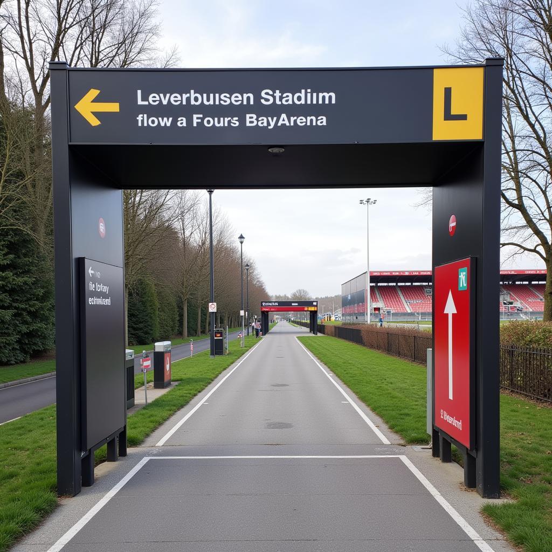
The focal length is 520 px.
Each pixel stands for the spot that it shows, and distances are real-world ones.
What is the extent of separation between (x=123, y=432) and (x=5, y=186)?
15.4m

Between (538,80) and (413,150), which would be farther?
(538,80)

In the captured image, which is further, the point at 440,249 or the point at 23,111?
the point at 23,111

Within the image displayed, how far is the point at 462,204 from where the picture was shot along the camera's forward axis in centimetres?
636

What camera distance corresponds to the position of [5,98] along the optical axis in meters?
20.0

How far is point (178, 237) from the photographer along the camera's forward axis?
43.8 m

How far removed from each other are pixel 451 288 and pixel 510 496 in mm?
2435

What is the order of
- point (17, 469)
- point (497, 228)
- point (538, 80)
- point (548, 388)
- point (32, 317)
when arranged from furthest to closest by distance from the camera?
point (32, 317)
point (538, 80)
point (548, 388)
point (17, 469)
point (497, 228)

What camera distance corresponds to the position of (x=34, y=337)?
26.3 meters

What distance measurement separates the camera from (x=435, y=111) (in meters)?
5.82

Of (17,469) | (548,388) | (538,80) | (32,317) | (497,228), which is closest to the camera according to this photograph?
(497,228)

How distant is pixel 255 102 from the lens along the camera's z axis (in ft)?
19.5

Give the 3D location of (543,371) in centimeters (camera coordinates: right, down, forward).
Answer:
(596, 212, 1152)

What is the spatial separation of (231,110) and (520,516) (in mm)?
5131

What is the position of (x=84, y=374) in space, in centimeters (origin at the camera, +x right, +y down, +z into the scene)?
(-216, 111, 583)

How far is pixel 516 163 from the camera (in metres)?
21.9

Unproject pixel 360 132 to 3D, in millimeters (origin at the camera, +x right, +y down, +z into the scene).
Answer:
(953, -1617, 5852)

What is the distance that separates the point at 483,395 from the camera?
5.54 m

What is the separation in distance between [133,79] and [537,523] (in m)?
6.14

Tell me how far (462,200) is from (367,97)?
5.68 ft

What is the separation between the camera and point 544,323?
13.2m

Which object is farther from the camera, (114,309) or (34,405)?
(34,405)

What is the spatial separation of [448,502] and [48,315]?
1023 inches
